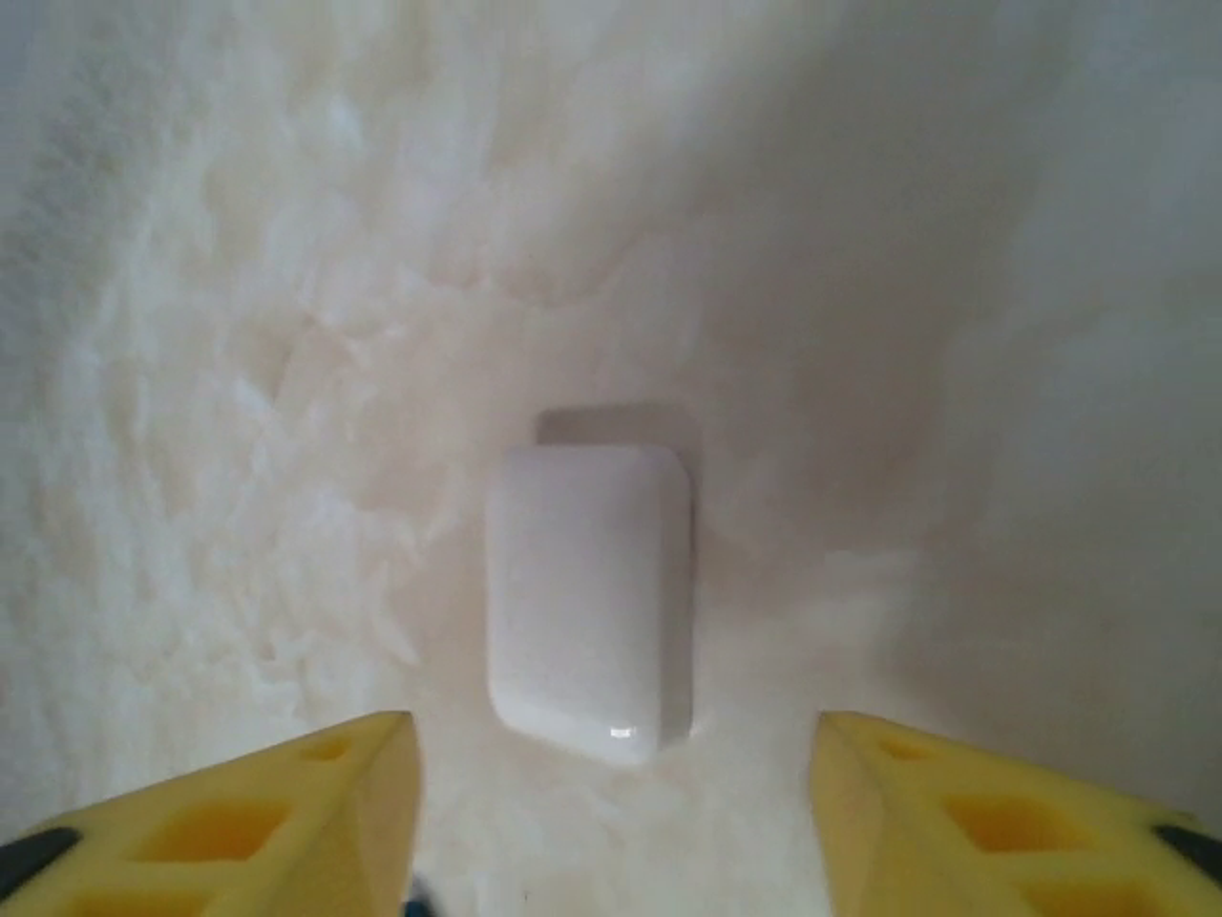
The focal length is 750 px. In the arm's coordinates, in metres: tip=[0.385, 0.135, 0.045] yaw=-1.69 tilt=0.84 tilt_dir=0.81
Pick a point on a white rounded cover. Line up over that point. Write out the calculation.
White rounded cover: pixel (587, 593)
Where the gripper would land: (750, 693)
Gap right in the image ≈ -0.024 m
Gap up in the image ≈ 0.014 m
Image right, in the arm's axes = (cos(yaw), sin(yaw)) = (cos(-1.69), sin(-1.69)) = (-0.119, -0.993)
Image up, in the arm's axes = (-sin(yaw), cos(yaw)) = (0.993, -0.119)
Move = gap right × image right + gap up × image up = -0.024 × (-0.119, -0.993) + 0.014 × (0.993, -0.119) = (0.017, 0.022) m
Target = tip + move = (0.385, 0.135) + (0.017, 0.022) = (0.402, 0.157) m
Length of the move = √(0.017² + 0.022²) = 0.028 m
Lined up before moving (within 0.02 m)? 0.028 ≥ 0.02, so no
